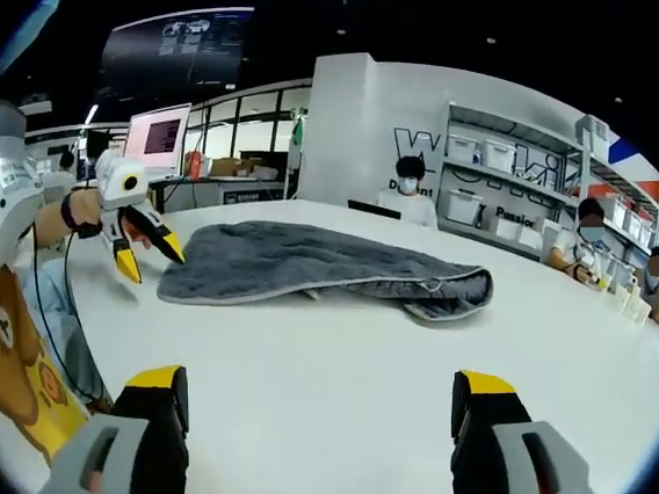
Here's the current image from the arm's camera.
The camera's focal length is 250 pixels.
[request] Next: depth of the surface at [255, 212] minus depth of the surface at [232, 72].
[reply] 25.4 cm
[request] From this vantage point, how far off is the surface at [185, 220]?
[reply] 64.7 cm
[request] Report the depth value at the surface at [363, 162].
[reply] 263.0 cm
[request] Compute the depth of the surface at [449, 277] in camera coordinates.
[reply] 34.4 cm
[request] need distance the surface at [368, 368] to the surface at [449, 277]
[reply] 20.8 cm
